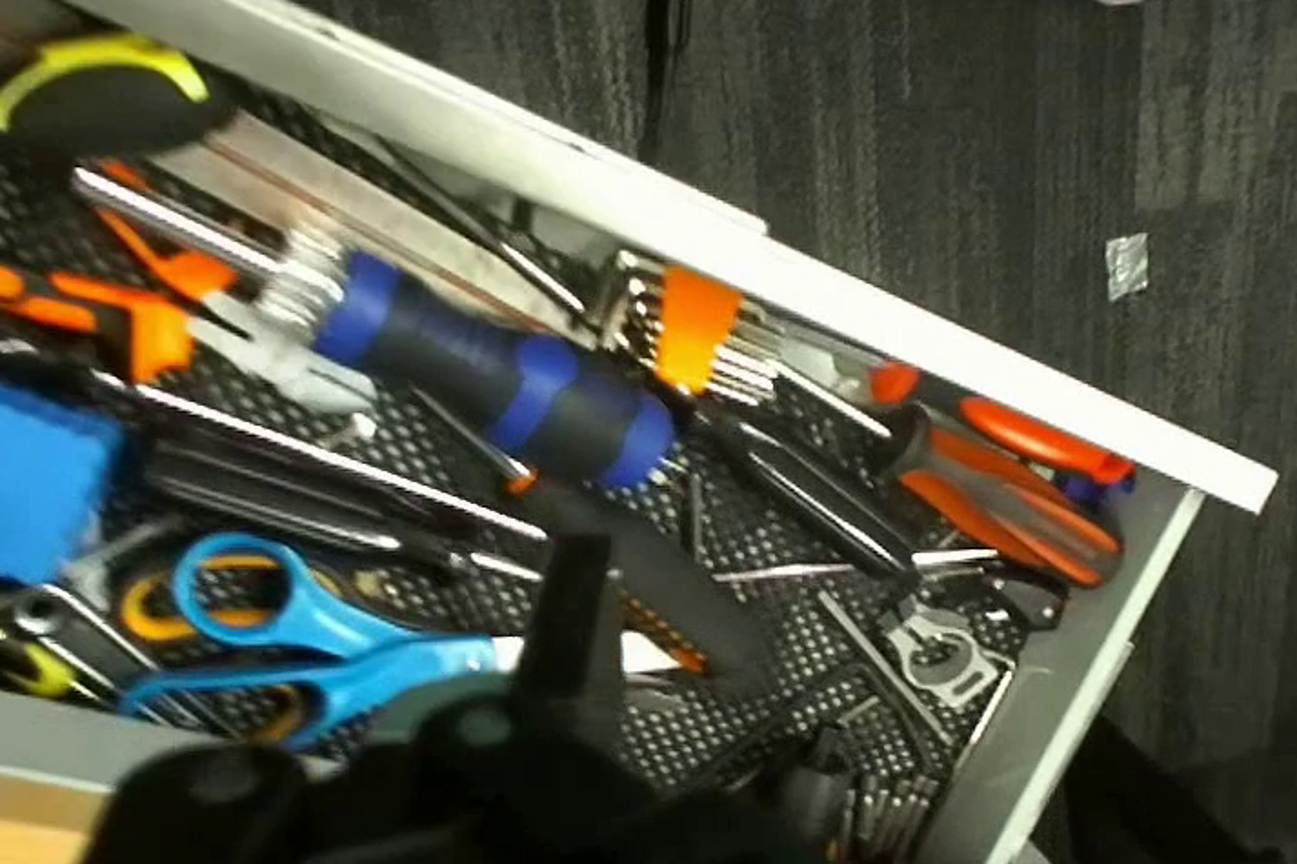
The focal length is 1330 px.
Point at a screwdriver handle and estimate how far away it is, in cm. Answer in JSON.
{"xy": [539, 391], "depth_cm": 38.4}
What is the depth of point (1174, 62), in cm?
121.2
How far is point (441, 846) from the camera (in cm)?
10.1
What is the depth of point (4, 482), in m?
0.335
